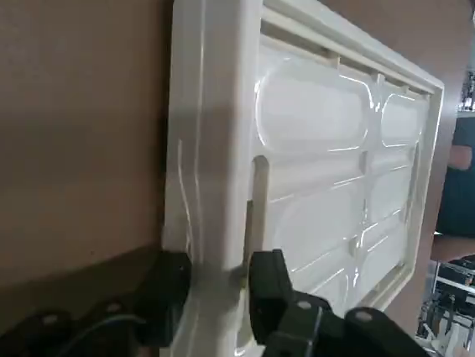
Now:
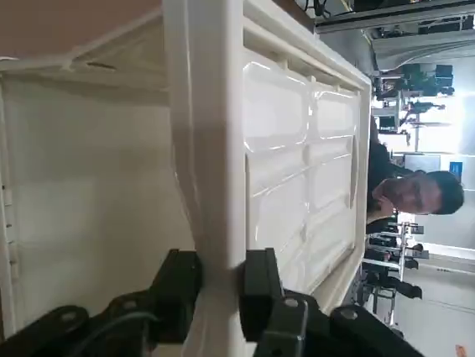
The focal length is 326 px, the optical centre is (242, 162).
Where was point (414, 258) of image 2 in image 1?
out of view
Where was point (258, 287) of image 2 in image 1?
on the gripper
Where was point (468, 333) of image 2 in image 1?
out of view
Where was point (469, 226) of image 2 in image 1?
out of view
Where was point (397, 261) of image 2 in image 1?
out of view
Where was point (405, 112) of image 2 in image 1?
out of view
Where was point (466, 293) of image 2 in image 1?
out of view
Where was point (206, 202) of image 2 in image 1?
moved
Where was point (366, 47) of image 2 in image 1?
out of view
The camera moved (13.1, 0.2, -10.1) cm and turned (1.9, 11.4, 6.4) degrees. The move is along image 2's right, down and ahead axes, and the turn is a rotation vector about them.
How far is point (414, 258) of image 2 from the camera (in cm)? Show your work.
Same point in image 1: out of view, so can't triangulate
Estimated depth ~ 649.9 cm
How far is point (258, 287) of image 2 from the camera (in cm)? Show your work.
Same point in image 1: it moves with the camera, so can't triangulate
Estimated depth ~ 11.2 cm
